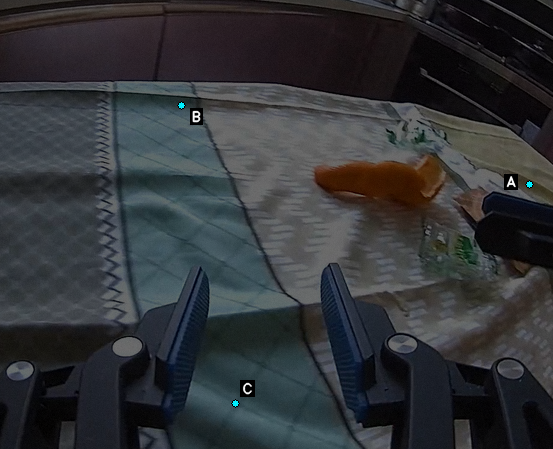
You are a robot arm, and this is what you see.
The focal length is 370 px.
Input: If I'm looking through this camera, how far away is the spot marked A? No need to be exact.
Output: 48 cm.
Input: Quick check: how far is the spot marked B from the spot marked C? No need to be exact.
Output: 28 cm.
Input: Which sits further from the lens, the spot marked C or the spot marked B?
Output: The spot marked B.
